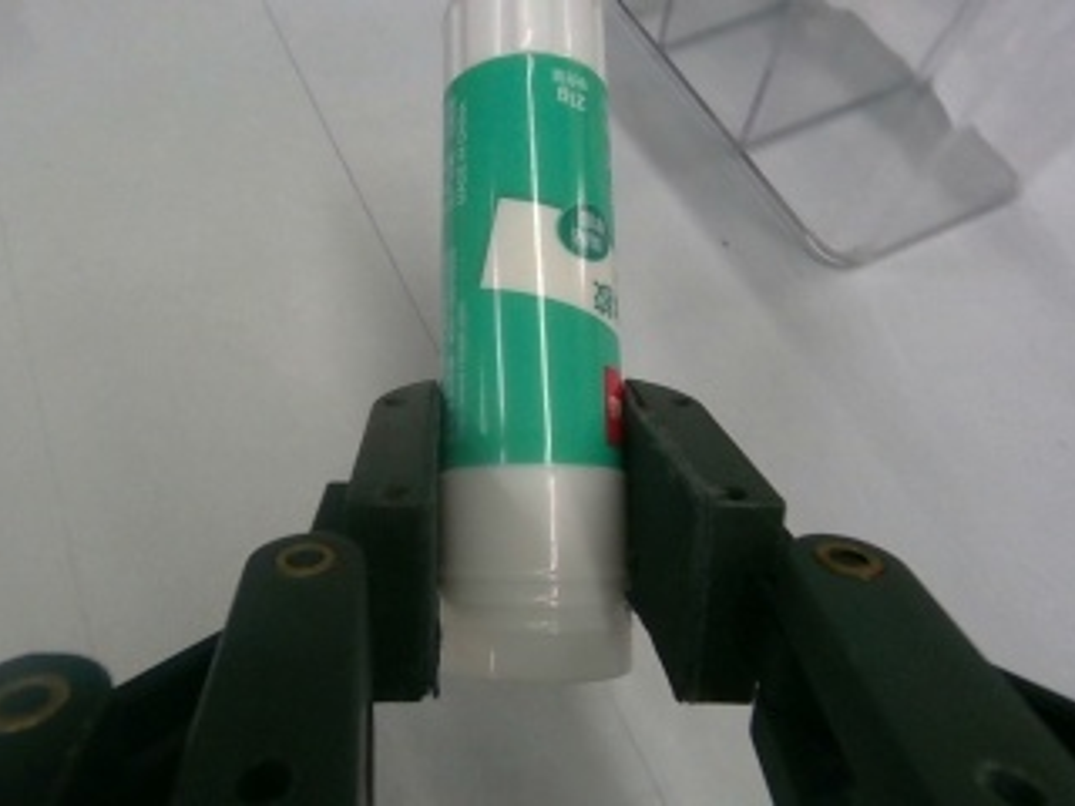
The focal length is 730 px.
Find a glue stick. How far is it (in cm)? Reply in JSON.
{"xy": [532, 478], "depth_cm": 7.9}
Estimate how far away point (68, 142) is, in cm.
21.0
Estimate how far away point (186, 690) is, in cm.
6.6
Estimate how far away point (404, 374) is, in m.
0.172
